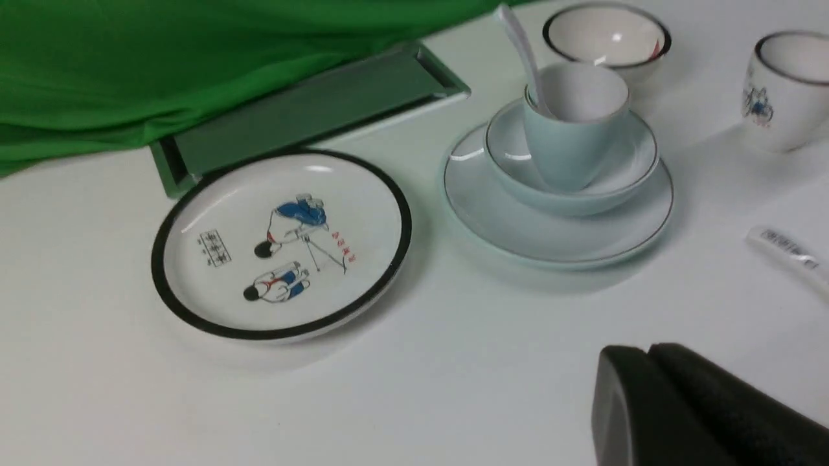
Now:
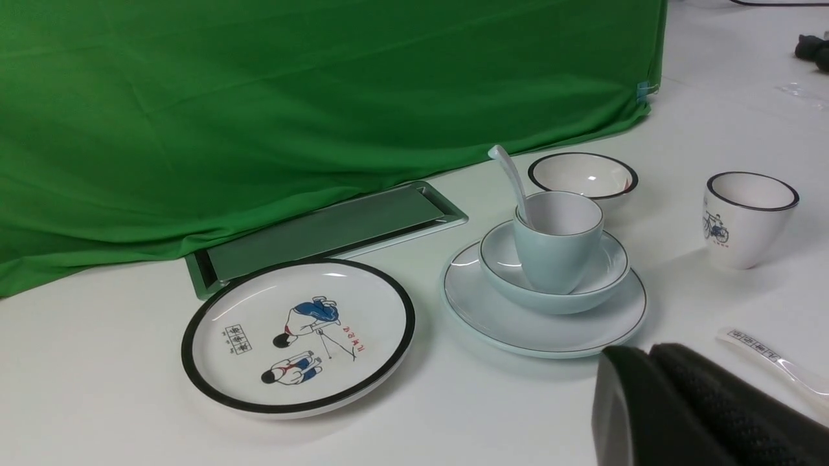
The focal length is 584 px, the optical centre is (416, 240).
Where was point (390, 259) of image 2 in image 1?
[382, 145]
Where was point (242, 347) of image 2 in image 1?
[220, 257]
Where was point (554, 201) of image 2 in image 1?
[571, 77]
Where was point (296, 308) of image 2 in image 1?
[279, 209]
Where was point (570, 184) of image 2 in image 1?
[591, 46]
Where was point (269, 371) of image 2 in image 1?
[252, 287]
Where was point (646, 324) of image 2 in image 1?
[671, 224]
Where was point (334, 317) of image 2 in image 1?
[321, 220]
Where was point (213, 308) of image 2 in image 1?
[184, 212]
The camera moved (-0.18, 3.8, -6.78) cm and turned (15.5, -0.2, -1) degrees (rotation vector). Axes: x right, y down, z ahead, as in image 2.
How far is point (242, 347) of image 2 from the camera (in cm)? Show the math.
Same point in image 1: (220, 257)
Lens distortion: small
Corrected for the turn = (220, 257) rotated by (-15.5, 0.2, 1) degrees = (212, 417)
Disparity in y = 417 - 347 = 70 px
Pixels from centre = 417 - 240 = 177 px
Depth = (focal length * move down - pixels from centre * move ahead) / disparity = (584 * 3.8 - 177 * (-6.78)) / 70 = (2219.2 - (-1200.06)) / 70 = 3419.26 / 70 = 48.8 cm
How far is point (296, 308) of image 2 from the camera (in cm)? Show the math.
Same point in image 1: (279, 209)
Lens distortion: small
Corrected for the turn = (279, 209) rotated by (-15.5, 0.2, 1) degrees = (277, 367)
Disparity in y = 367 - 308 = 59 px
Pixels from centre = 367 - 240 = 127 px
Depth = (focal length * move down - pixels from centre * move ahead) / disparity = (584 * 3.8 - 127 * (-6.78)) / 59 = (2219.2 - (-861.06)) / 59 = 3080.26 / 59 = 52.2 cm
